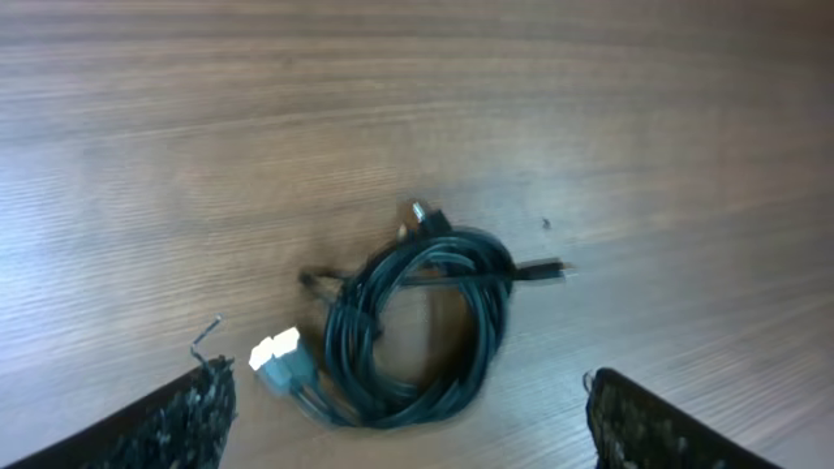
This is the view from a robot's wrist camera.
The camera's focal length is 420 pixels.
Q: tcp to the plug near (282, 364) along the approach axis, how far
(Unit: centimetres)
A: ~10.4 centimetres
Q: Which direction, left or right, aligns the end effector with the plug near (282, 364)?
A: left
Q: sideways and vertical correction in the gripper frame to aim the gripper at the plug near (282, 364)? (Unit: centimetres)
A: left: 7.3 centimetres; down: 9.1 centimetres
